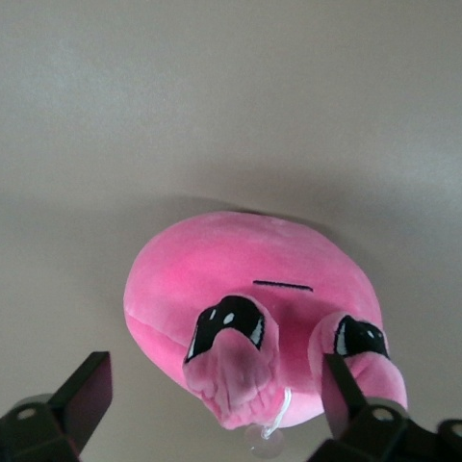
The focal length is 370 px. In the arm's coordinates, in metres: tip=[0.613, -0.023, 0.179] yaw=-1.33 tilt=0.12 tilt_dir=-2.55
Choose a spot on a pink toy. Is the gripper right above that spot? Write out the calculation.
Pink toy: pixel (238, 298)
Going straight down, the gripper lands at: (216, 365)
Offset right in the picture ≈ 0.011 m
Offset up in the picture ≈ 0.023 m
Picture right, in the arm's axes = (cos(yaw), sin(yaw)) = (cos(-1.33), sin(-1.33)) = (0.238, -0.971)
Picture up, in the arm's axes = (-sin(yaw), cos(yaw)) = (0.971, 0.238)
Move = offset right × picture right + offset up × picture up = 0.011 × (0.238, -0.971) + 0.023 × (0.971, 0.238) = (0.025, -0.005) m
Target = tip + move = (0.613, -0.023) + (0.025, -0.005) = (0.638, -0.028) m
Distance to move = √(0.025² + (-0.005)²) = 0.025 m
Lined up (within 0.02 m)? 0.025 ≥ 0.02, so no
